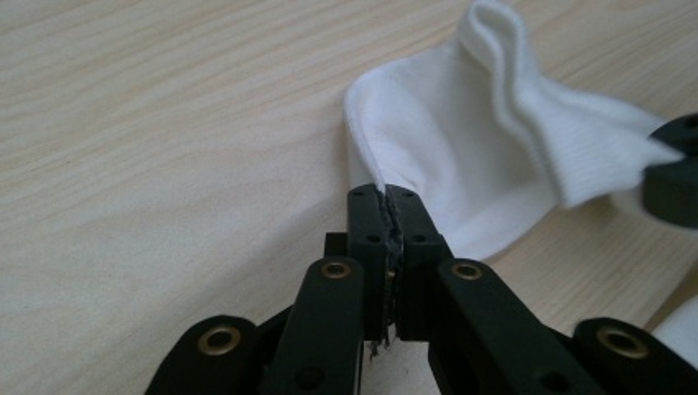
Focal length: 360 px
Estimate the camera's range to point (260, 302). (in cm) Answer: around 10.8 cm
How far into the scene is the white sock at pixel (461, 157), counting from the camera, in cm? Answer: around 11.8 cm
What distance is there between point (672, 51) and the white sock at pixel (461, 157), in cm? Answer: around 16.3 cm
Could you check which is nearer to the camera, point (362, 254) or point (672, 51)? Answer: point (362, 254)
between point (341, 127) and point (88, 229) which is further from camera Answer: point (341, 127)
